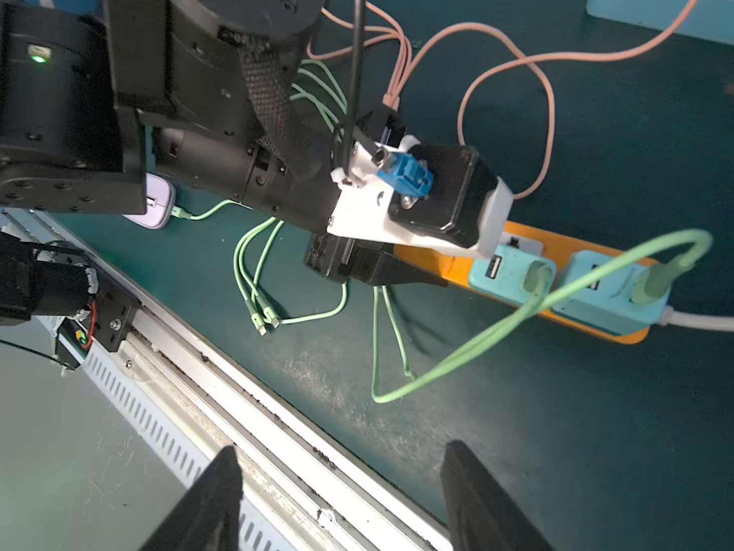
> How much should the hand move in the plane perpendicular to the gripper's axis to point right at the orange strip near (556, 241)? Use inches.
5.5 inches right; 0.4 inches up.
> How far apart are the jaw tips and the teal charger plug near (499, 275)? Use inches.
6.0 inches.
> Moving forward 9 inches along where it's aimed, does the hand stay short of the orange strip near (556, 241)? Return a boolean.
False
